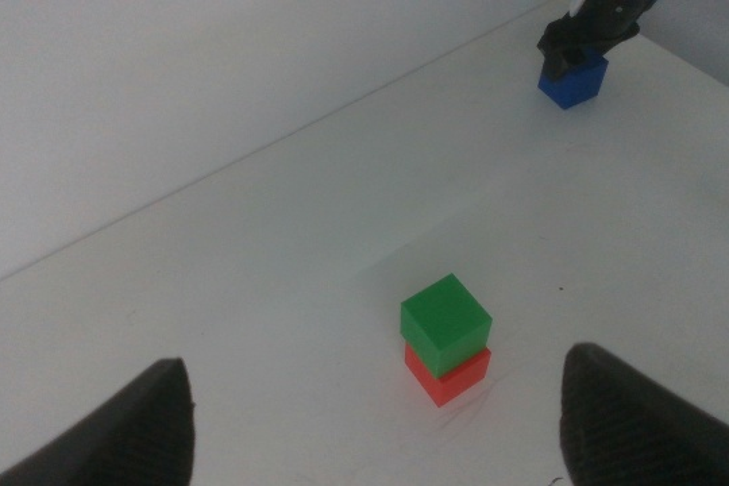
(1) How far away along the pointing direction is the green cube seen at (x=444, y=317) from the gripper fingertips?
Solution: 0.297 metres.
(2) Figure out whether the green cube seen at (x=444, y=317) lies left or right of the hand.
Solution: Right.
